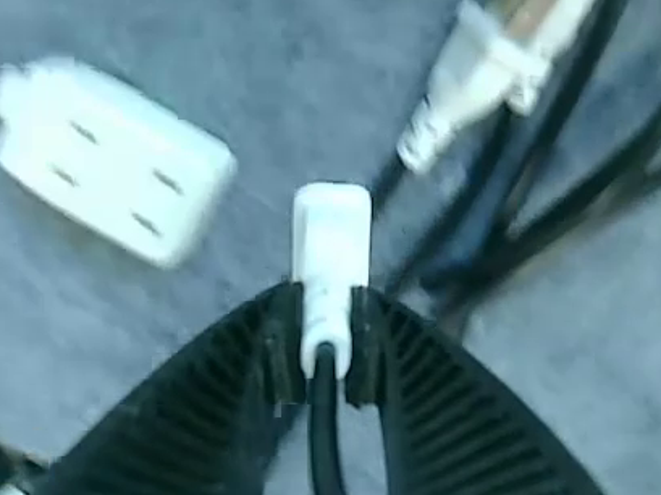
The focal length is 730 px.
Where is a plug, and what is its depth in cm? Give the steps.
Location: (134, 172)
Endpoints: (64, 212), (134, 91)
Size in the image = √((134 - 64)² + (212 - 91)²) = 140 px
True size ≈ 3.4 cm
Depth = focal length × true size / size in the image = 730 × 3.4 / 140 = 17.7 cm
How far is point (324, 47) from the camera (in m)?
0.183
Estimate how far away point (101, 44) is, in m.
0.186
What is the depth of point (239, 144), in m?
0.189
